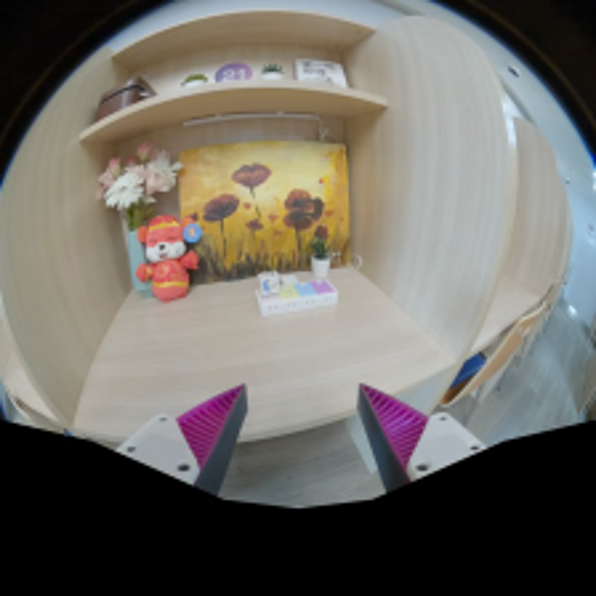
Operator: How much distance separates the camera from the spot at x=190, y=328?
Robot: 472 mm.
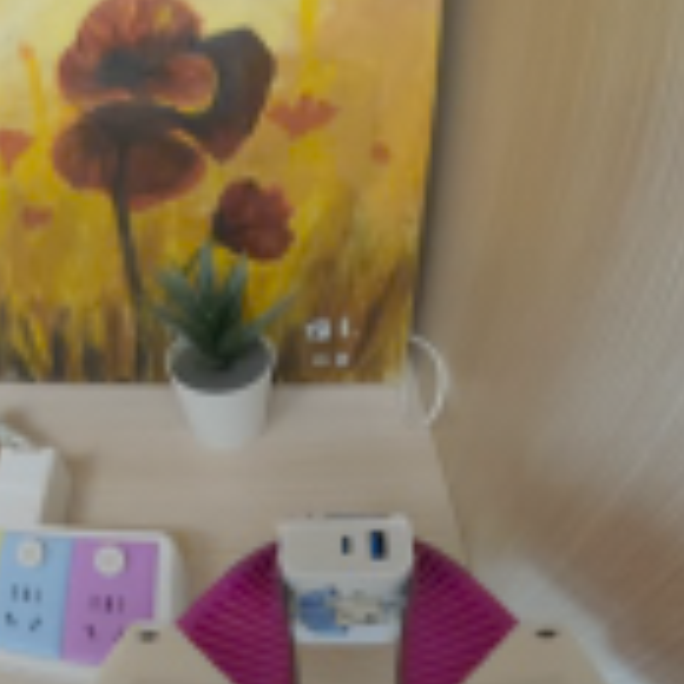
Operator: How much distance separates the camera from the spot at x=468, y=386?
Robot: 261 mm.
